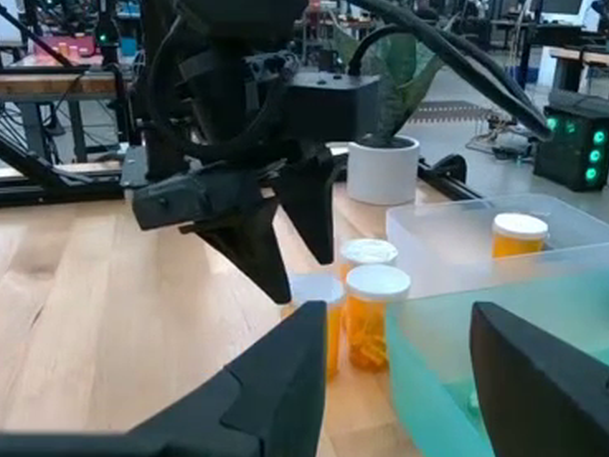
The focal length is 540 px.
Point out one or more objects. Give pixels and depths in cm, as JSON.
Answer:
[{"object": "orange bottle", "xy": [522, 236], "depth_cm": 45.7}]

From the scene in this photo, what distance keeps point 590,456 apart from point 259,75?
0.916 ft

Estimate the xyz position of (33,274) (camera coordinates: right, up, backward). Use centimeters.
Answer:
(-26.5, -4.6, -54.3)

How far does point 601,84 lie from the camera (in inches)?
141.58

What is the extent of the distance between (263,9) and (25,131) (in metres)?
2.354

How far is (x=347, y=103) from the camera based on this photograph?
0.950 ft

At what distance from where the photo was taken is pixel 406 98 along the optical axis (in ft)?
2.189

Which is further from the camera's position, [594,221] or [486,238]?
[486,238]

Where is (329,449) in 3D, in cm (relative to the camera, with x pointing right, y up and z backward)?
(1.6, -13.8, -32.7)

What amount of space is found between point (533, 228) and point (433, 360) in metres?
0.173

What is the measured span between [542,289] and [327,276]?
0.164 metres

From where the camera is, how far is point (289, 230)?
2.165ft

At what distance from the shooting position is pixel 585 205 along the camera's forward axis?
304.3cm

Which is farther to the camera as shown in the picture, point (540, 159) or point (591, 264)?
point (540, 159)

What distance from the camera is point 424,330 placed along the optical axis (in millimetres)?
360

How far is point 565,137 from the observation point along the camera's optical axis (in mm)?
3363

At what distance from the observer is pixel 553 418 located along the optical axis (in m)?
0.069

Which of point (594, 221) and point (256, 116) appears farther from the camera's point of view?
point (594, 221)
